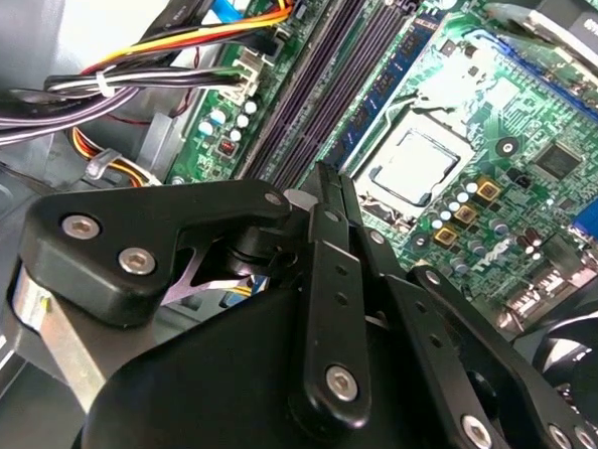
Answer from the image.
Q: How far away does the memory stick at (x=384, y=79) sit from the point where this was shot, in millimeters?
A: roughly 185 millimeters
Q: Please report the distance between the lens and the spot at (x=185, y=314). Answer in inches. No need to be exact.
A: roughly 12 inches
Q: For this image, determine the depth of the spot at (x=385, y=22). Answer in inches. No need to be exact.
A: roughly 7 inches
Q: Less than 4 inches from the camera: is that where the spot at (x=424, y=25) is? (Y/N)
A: N
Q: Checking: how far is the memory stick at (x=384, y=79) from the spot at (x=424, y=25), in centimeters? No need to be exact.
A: roughly 3 centimeters
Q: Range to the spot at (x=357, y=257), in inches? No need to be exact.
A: roughly 5 inches
